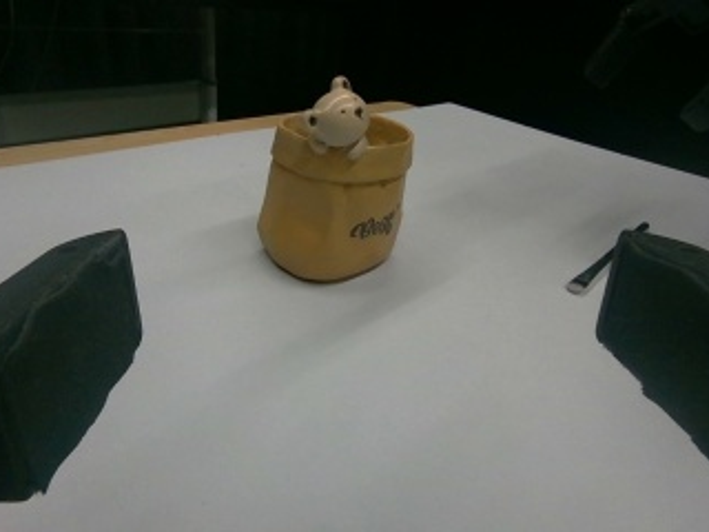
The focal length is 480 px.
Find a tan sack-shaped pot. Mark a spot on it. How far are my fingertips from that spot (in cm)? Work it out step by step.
Where the fingertips would meet: at (377, 274), depth ≈ 11.2 cm
Tan sack-shaped pot: at (333, 202), depth ≈ 24.7 cm
Forward = object depth - fingertip depth = 24.7 - 11.2 = 13.5 cm
Right of the fingertips ≈ -1.1 cm
Down from the fingertips ≈ -3.4 cm
Straight-line distance = sqrt(forward^2 + right^2 + down^2) = sqrt(13.5^2 + (-1.1)^2 + (-3.4)^2) = 14.0 cm
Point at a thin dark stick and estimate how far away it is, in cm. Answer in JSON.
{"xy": [577, 284], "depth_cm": 30.2}
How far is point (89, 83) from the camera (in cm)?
173.5
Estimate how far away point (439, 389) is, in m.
0.213
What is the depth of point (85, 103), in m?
1.578
